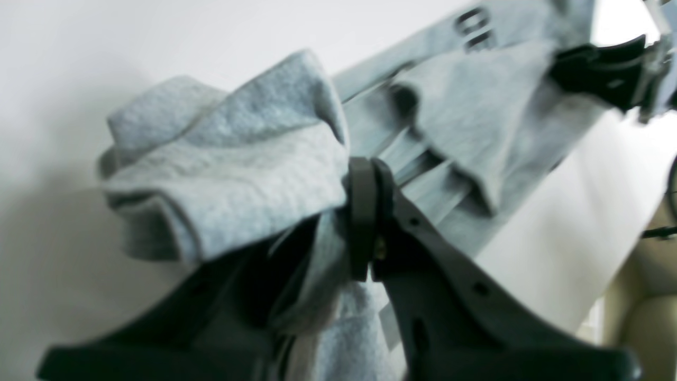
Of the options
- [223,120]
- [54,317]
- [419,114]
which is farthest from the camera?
[419,114]

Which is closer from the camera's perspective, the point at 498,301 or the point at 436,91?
the point at 498,301

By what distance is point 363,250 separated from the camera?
0.097 meters

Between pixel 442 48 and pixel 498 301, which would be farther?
pixel 442 48

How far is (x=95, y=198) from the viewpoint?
16.3 centimetres

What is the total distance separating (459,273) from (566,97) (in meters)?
0.356

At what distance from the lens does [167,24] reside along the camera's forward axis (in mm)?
189

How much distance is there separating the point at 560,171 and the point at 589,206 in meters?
0.054

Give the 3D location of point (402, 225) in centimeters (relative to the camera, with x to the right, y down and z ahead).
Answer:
(1.7, 0.9, 8.7)

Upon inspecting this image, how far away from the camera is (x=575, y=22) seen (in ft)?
1.053

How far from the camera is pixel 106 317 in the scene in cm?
15.6

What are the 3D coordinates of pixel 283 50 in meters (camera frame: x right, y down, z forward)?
(-0.044, -0.105, 0.210)

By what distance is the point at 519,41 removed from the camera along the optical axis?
0.957 feet

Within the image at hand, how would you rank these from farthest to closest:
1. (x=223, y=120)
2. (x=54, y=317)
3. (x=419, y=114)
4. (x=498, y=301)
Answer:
(x=419, y=114) → (x=54, y=317) → (x=223, y=120) → (x=498, y=301)

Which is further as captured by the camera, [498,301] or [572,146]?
[572,146]

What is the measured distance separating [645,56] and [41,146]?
0.477m

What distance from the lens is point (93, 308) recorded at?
0.155 meters

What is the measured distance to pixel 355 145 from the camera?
216 mm

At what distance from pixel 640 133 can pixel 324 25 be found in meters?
0.421

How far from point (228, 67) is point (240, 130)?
4.91 inches

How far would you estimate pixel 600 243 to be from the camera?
0.305 metres

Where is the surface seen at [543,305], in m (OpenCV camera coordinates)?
(0.187, 0.104, 0.267)
